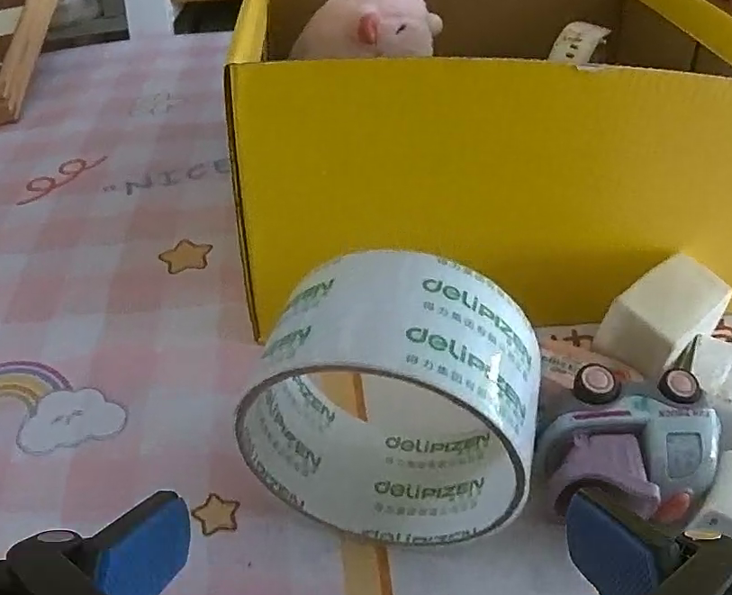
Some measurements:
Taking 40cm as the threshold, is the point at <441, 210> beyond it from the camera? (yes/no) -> no
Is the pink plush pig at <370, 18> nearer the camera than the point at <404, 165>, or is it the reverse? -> the point at <404, 165>
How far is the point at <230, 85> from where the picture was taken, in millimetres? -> approximately 196mm
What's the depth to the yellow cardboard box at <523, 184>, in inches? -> approximately 9.0in
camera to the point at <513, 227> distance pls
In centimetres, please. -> approximately 24.2cm
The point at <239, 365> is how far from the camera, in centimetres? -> approximately 26.0cm
